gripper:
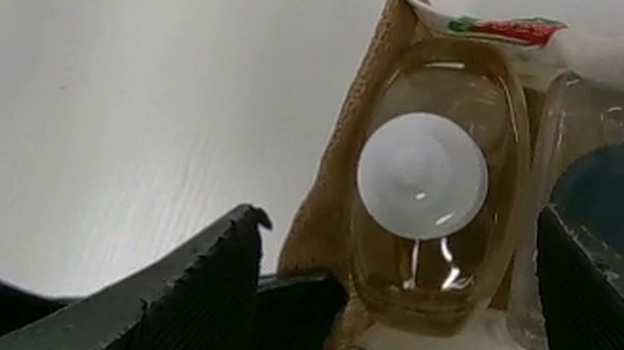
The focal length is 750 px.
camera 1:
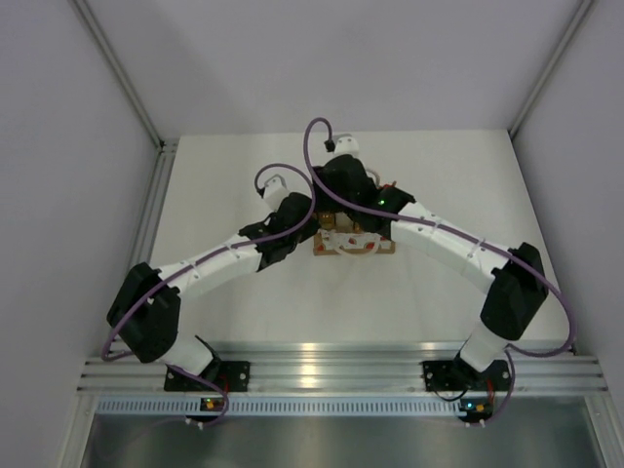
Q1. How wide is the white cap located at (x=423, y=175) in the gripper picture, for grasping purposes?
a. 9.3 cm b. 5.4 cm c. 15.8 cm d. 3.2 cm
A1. d

